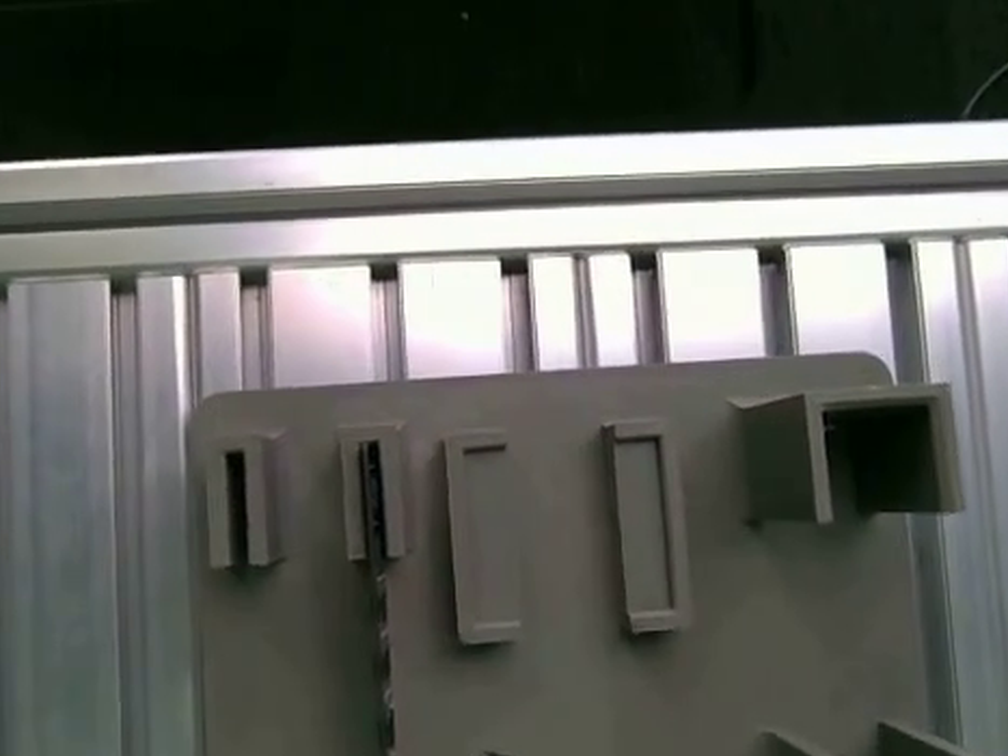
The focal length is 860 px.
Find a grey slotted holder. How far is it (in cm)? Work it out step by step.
Position in the image: (648, 586)
Edge pixels: (201, 691), (921, 646)
Size in pixels = √((921 - 201)² + (691 - 646)²) = 721 px
Real size ≈ 20.9 cm
Depth = focal length × real size / size in pixels = 860 × 20.9 / 721 = 24.9 cm
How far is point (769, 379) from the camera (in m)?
0.25
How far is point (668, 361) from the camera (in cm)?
25.5
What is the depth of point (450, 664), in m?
0.24
